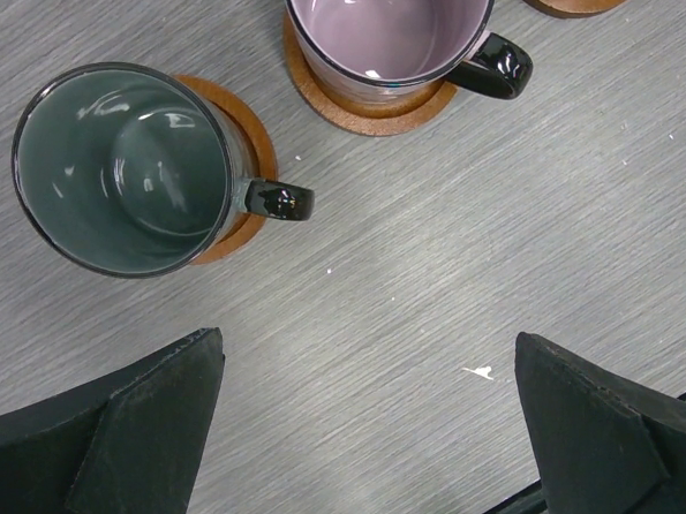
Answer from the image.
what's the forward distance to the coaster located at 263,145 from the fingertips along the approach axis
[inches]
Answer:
6.6 inches
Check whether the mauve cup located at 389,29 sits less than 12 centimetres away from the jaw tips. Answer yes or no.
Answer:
No
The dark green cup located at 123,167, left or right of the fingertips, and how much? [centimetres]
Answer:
Left: 14.1 centimetres
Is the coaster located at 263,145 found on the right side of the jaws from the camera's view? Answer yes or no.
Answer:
No
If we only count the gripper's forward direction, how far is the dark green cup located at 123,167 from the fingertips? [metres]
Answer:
0.148 metres
